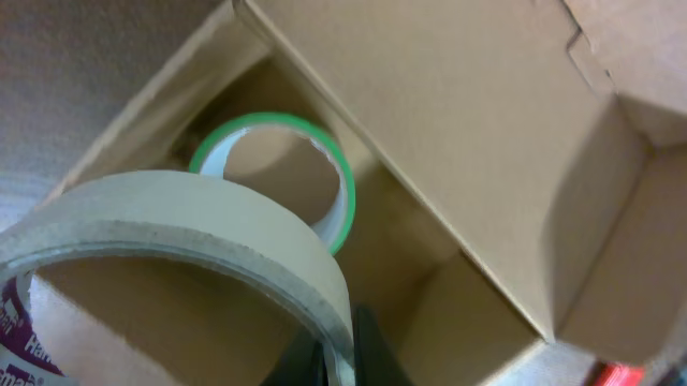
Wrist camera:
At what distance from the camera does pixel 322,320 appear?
About 7.5 cm.
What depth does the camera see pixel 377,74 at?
About 13.8 cm.
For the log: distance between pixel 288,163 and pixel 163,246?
About 16.7 cm.
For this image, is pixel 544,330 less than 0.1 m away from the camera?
Nope.
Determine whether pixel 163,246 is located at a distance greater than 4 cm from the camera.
Yep.
